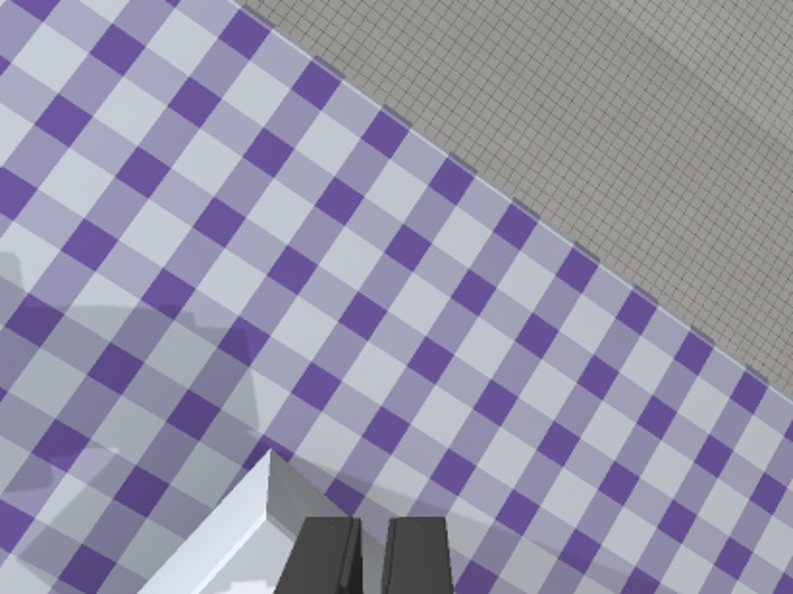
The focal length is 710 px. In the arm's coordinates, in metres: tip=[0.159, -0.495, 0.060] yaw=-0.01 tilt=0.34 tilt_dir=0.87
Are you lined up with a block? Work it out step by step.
Block: pixel (238, 567)
Where the gripper would land: (338, 466)
Offset right in the picture ≈ -0.022 m
Offset up in the picture ≈ -0.003 m
Picture right, in the arm's axes = (cos(yaw), sin(yaw)) = (cos(-0.01), sin(-0.01)) = (1.000, -0.010)
Picture up, in the arm's axes = (-sin(yaw), cos(yaw)) = (0.010, 1.000)
Move = offset right × picture right + offset up × picture up = -0.022 × (1.000, -0.010) + (-0.003) × (0.010, 1.000) = (-0.022, -0.003) m
New position = tip + move = (0.159, -0.495) + (-0.022, -0.003) = (0.137, -0.498) m
Distance to move = √((-0.022)² + (-0.003)²) = 0.022 m
Lined up (within 0.02 m)? 0.022 ≥ 0.02, so no
